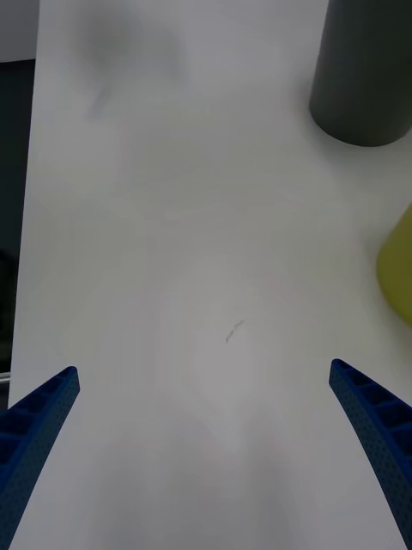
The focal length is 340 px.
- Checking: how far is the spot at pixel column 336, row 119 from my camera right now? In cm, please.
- roughly 46.8 cm
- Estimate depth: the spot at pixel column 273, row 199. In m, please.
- roughly 0.450 m
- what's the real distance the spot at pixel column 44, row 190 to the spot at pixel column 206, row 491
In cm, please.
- roughly 40.1 cm
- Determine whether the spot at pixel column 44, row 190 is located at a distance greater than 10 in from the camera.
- yes
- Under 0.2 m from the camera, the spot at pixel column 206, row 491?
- no
